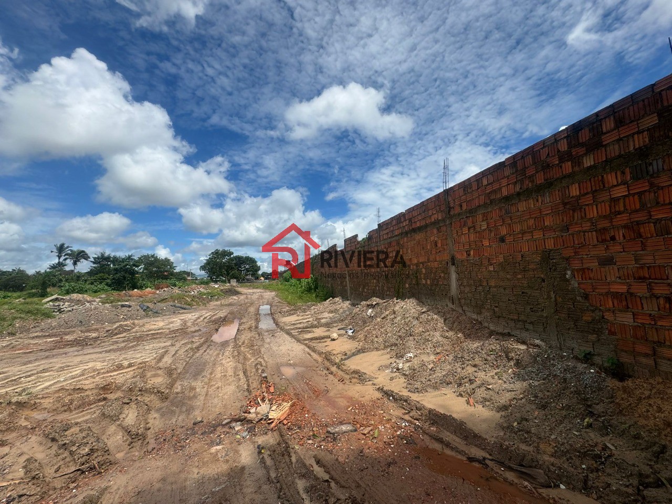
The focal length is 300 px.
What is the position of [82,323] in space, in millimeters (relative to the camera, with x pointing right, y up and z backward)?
(-10539, -2981, -12328)

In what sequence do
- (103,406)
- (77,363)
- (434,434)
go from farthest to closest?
(77,363), (103,406), (434,434)

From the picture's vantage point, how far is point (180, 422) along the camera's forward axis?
12.1 ft

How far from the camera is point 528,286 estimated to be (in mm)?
4004

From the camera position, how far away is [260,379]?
4996 mm

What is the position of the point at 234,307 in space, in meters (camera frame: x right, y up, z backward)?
(-6.30, -3.44, -18.39)

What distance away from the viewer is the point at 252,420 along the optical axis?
11.8ft

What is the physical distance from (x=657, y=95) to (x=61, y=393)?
847 centimetres

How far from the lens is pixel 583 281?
10.7 ft

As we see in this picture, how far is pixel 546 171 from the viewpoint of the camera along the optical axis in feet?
12.0

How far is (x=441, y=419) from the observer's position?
3.22 meters

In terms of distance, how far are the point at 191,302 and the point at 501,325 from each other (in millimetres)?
19732

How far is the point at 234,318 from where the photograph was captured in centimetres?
1327

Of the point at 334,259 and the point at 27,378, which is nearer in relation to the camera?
the point at 27,378

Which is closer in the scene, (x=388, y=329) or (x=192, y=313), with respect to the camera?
(x=388, y=329)

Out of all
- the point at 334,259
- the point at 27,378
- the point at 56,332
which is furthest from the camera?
the point at 334,259

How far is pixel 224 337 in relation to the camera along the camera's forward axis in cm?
907

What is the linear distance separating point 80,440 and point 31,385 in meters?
3.29

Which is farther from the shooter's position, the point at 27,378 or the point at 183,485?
the point at 27,378

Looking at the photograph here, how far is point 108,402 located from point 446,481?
4.62 m

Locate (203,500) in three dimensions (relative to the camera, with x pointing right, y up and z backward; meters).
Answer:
(-1.03, -1.93, -2.30)

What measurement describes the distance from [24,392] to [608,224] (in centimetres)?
857

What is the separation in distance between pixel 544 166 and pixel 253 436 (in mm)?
4657
